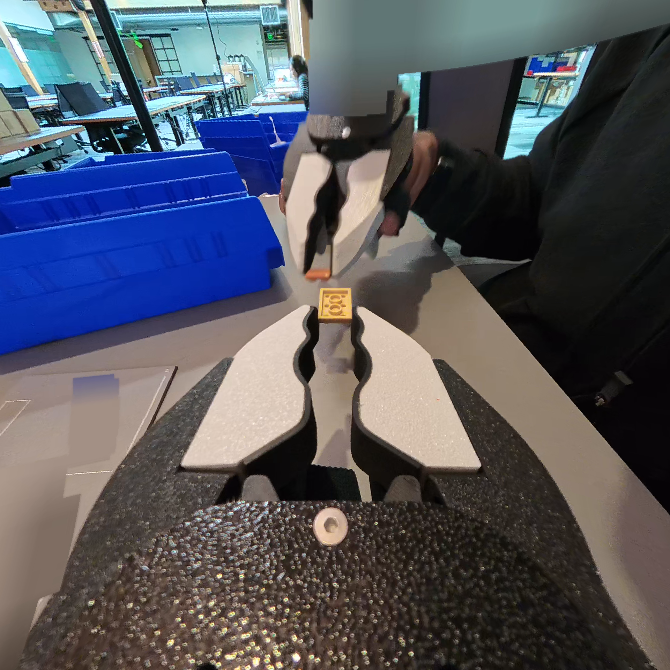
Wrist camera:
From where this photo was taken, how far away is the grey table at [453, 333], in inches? ~10.1 inches
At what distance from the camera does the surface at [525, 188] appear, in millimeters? ~309 millimeters
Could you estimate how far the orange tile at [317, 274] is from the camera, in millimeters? ~187 millimeters
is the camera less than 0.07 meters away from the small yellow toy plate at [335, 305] no
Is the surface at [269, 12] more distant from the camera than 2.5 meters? yes
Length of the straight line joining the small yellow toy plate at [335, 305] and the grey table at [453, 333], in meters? ~0.167 meters
